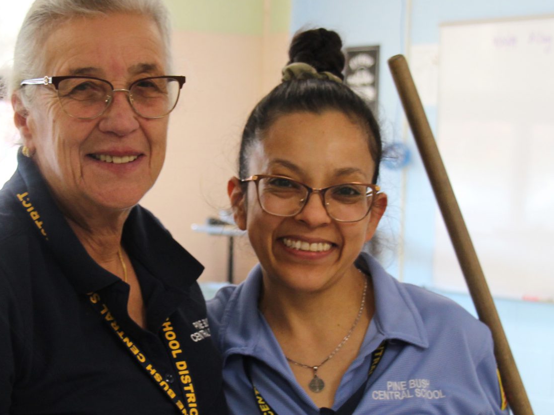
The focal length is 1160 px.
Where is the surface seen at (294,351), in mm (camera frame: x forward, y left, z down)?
(1584, -24, 197)

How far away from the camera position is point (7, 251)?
124cm

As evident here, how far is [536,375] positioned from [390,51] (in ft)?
5.97

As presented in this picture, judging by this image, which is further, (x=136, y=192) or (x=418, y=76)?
(x=418, y=76)

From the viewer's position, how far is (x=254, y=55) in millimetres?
6561

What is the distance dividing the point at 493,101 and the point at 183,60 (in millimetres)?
3964

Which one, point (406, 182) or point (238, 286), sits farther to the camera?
point (406, 182)

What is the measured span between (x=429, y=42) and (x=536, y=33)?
67 centimetres

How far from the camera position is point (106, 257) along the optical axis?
4.73ft

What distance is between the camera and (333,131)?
1.60 metres

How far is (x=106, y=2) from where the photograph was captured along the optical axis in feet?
4.51

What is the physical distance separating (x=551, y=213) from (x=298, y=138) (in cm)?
372

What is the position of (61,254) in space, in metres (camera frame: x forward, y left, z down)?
(1.30, 0.24, 0.05)

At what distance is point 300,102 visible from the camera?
64.0 inches

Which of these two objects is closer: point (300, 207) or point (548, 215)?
point (300, 207)

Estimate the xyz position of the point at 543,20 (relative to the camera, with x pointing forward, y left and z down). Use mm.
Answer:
(5186, -1177, -828)

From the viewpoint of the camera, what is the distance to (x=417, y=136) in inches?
64.8

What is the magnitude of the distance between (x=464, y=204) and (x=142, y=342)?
4290 millimetres

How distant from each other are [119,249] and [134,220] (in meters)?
0.07

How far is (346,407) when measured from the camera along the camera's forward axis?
148 centimetres

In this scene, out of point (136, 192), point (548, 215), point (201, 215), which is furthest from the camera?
point (201, 215)

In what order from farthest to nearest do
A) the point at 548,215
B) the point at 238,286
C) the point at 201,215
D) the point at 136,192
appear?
the point at 201,215 > the point at 548,215 > the point at 238,286 > the point at 136,192

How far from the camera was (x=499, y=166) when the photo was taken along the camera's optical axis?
5.35 meters
